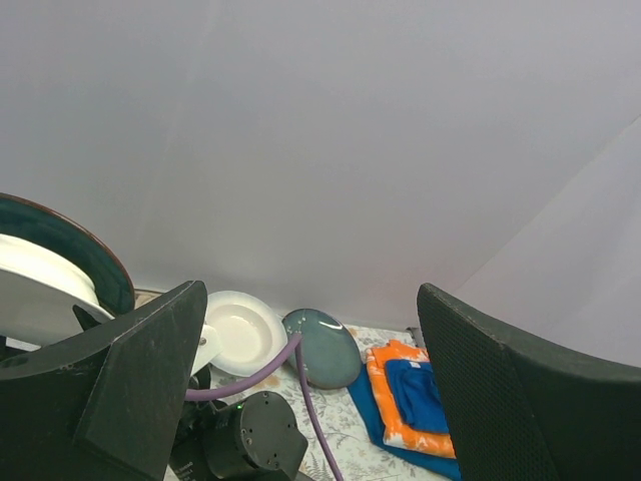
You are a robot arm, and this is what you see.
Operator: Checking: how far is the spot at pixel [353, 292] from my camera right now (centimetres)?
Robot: 100.3
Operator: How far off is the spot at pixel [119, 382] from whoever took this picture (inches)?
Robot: 3.4
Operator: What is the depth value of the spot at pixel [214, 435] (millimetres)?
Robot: 297
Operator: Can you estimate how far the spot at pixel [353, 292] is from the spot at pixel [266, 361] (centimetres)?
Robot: 30.1
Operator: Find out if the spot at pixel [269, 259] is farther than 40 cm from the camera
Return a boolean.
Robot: true
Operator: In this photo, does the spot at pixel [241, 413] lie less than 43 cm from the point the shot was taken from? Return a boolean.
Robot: true
